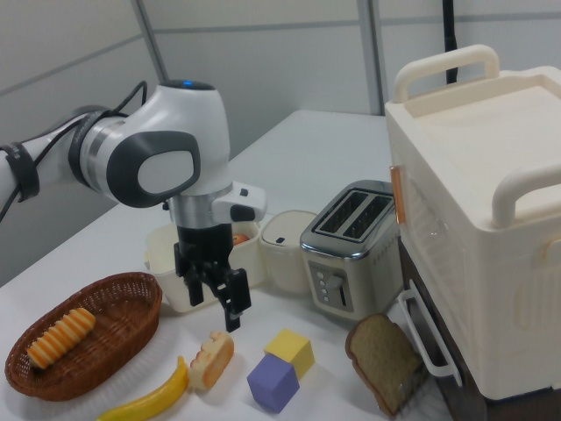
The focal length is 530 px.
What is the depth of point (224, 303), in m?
0.732
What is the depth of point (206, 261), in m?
0.710
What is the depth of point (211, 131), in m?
0.635
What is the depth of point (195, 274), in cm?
76.7
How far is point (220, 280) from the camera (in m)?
0.728
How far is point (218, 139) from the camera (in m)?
0.646
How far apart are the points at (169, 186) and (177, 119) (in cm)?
7.7
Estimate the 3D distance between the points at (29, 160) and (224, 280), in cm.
29.4
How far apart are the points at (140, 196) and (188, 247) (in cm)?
13.8
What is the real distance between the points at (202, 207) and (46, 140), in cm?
19.9
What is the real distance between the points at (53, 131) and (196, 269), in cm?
26.2
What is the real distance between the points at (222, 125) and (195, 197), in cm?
9.5
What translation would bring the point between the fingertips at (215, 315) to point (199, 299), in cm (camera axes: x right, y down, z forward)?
-2.8, -1.9, 2.8
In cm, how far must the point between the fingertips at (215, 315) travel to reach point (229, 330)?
5.1
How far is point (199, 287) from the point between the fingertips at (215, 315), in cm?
5.1
